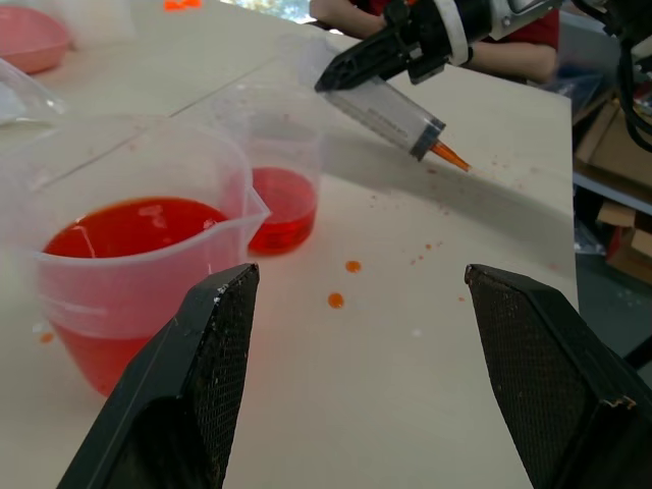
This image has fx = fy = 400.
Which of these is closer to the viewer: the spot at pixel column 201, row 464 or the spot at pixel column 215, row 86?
Pretty sure it's the spot at pixel column 201, row 464.
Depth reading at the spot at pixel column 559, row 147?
44.6 cm or so.
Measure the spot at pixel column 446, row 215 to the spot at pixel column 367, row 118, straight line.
Roughly 10.1 cm in a straight line.
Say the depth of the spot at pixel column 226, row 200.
19.0 cm, roughly.
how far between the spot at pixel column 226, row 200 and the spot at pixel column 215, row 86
approx 30.1 cm
